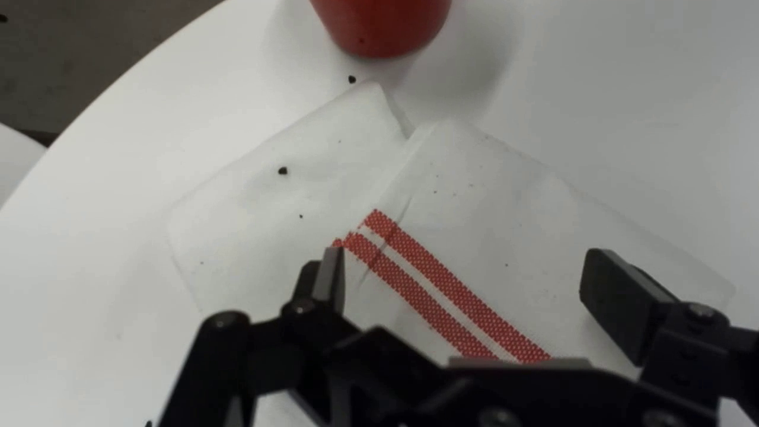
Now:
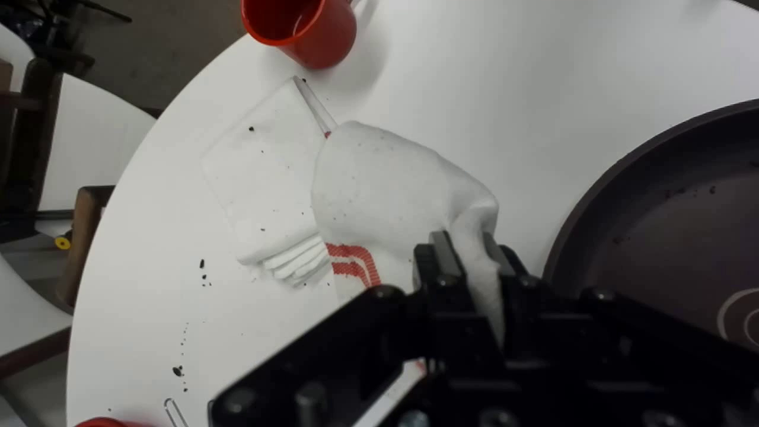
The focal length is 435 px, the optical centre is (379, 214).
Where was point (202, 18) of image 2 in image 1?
[109, 22]
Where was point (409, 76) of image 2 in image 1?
[564, 72]
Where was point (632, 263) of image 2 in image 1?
out of view
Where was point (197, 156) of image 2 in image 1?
[133, 214]
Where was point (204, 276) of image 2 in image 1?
out of view
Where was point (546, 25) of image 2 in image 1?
out of view
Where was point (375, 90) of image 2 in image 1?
[498, 96]
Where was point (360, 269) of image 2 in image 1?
moved
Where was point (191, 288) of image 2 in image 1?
out of view
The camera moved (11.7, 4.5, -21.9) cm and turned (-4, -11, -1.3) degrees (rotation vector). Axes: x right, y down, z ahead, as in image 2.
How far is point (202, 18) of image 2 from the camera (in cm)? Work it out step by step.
Match in image 1: (109, 22)
Lens distortion: small
With the camera's turn undone = (109, 22) rotated by (4, 11, 1.3) degrees = (211, -1)
Parallax in y = -1 - 18 = -19 px
Pixels from centre = -1 - 214 = -215 px
Depth = (focal length * move down - pixels from centre * move ahead) / parallax = (435 * 4.5 - (-215) * (-21.9)) / (-19) = (1957.5 - 4708.5) / (-19) = -2751 / (-19) = 144.8 cm
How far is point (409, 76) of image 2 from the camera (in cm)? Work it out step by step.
Match in image 1: (564, 72)
Lens distortion: small
With the camera's turn undone = (564, 72) rotated by (4, 11, 1.3) degrees = (684, 25)
Parallax in x = 684 - 409 = 275 px
Pixels from centre = 684 - 379 = 305 px
Depth = (focal length * move right - pixels from centre * move ahead) / parallax = (435 * 11.7 - 305 * (-21.9)) / 275 = (5089.5 - (-6679.5)) / 275 = 11769 / 275 = 42.8 cm
